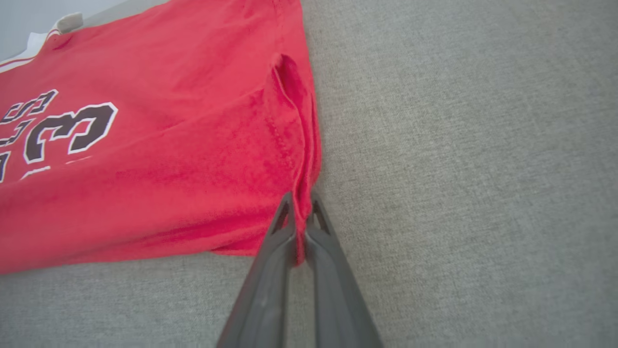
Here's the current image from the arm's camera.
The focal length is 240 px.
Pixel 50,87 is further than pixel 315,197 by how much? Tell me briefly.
The range offset of pixel 50,87 beyond pixel 315,197 is 8 centimeters.
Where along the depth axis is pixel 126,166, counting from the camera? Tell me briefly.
By my estimate, pixel 126,166 is 13 centimeters from the camera.
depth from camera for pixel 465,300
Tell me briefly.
Pixel 465,300 lies at roughly 9 centimeters from the camera.
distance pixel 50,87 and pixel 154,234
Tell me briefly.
The 3D distance between pixel 50,87 and pixel 154,234 comes to 18 centimeters.
